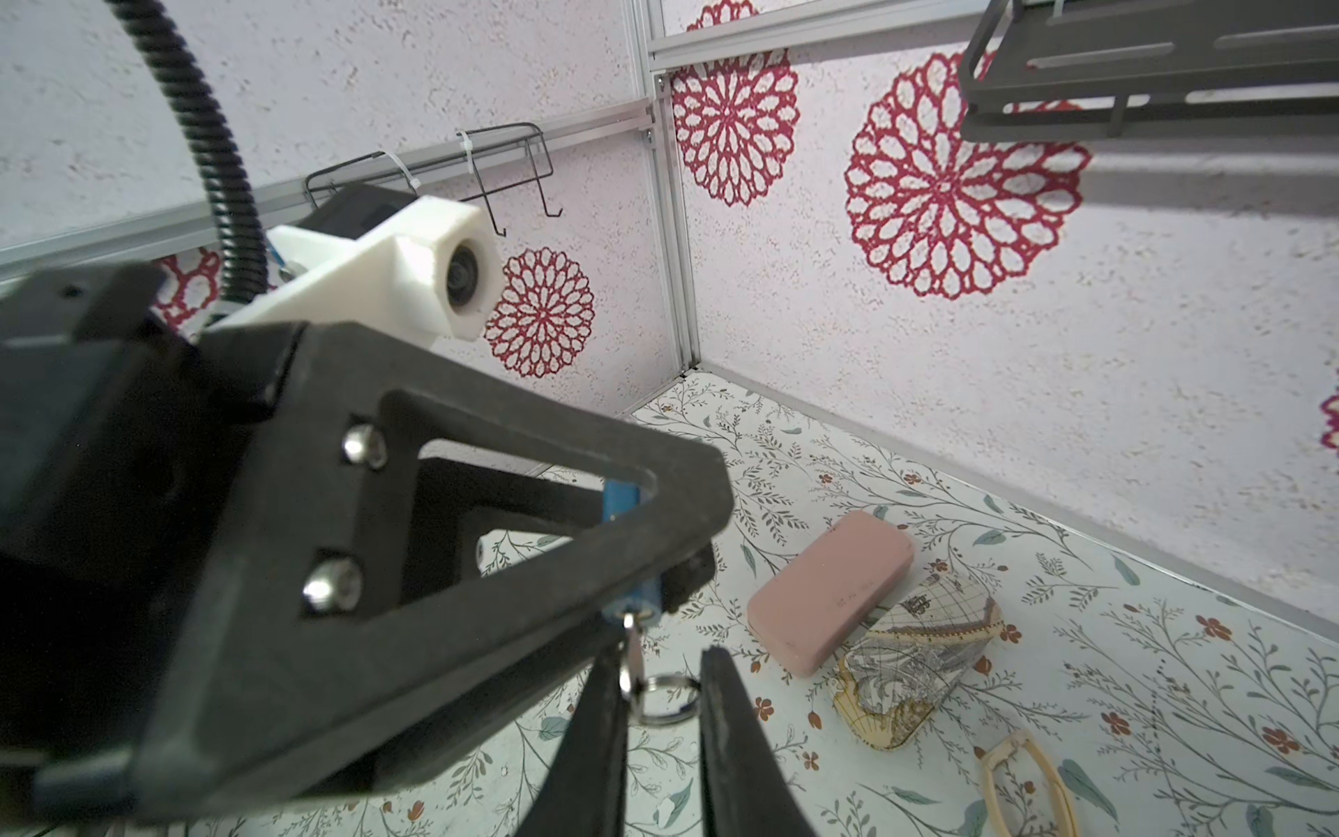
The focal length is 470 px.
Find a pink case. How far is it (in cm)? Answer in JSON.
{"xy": [811, 605], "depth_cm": 39.8}
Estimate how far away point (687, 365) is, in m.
0.848
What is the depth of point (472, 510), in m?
0.116
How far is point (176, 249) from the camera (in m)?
0.389
